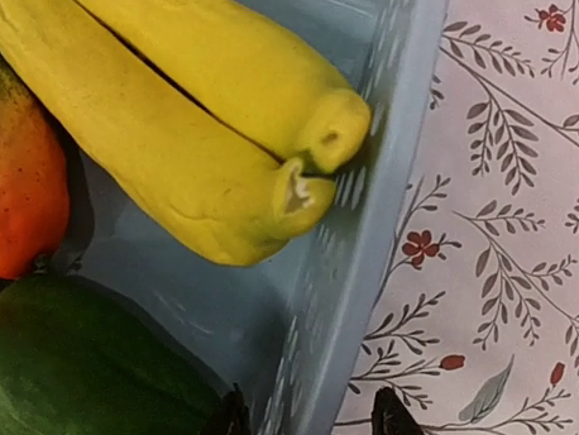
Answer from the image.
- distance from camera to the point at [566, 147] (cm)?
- about 14.6 centimetres
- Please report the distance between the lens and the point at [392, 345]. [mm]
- about 152 millimetres
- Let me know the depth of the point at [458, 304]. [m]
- about 0.150 metres
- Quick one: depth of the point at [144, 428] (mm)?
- about 107 millimetres
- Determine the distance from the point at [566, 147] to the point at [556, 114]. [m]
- about 0.014 metres
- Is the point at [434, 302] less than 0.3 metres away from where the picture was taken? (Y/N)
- Y
